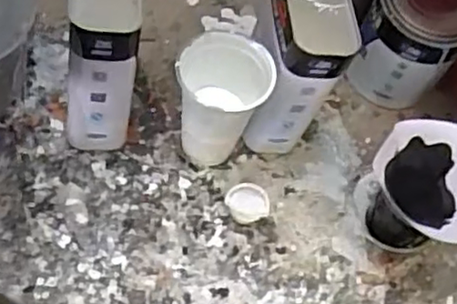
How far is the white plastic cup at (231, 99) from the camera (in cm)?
63.3
